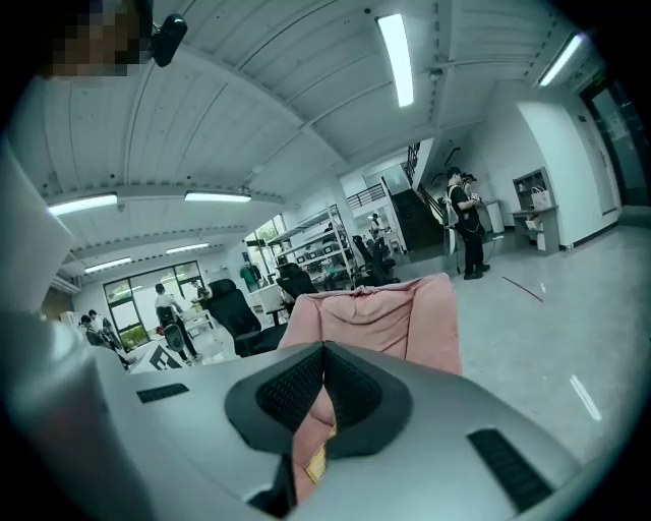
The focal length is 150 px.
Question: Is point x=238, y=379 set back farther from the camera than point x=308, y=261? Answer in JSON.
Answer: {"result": false}

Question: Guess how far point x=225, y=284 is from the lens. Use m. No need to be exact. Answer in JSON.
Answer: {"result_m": 1.5}

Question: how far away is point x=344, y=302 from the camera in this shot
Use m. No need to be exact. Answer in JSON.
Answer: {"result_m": 0.6}

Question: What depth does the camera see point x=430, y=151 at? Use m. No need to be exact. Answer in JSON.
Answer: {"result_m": 2.8}

